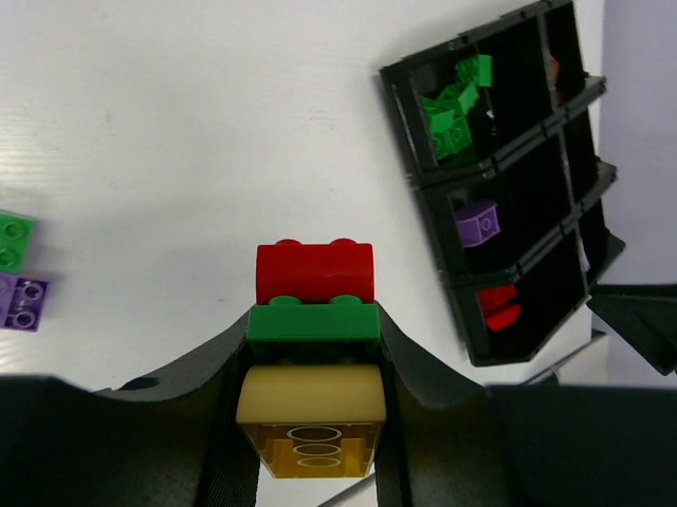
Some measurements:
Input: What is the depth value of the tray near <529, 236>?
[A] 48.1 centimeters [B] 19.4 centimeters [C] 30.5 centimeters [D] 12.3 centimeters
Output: [A] 48.1 centimeters
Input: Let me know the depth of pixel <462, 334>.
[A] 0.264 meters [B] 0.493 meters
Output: [B] 0.493 meters
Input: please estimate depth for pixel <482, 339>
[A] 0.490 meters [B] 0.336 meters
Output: [A] 0.490 meters
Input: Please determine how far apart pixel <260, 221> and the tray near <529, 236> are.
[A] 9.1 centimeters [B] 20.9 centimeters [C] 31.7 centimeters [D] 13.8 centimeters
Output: [C] 31.7 centimeters
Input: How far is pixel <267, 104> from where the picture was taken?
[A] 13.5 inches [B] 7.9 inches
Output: [A] 13.5 inches
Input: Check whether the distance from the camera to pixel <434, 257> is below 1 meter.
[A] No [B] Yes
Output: [B] Yes
